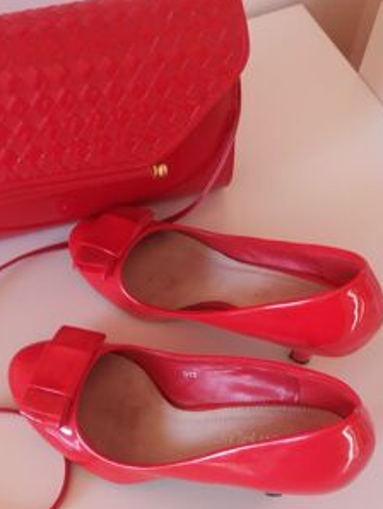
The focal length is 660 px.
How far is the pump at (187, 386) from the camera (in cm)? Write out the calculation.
Endpoints: (8, 383), (373, 448)
Actual size ≈ 20.8 cm
Size in the image = √((373 − 8)² + (448 − 383)²) = 371 px
Depth = focal length × actual size / size in the image = 660 × 20.8 / 371 = 37.0 cm
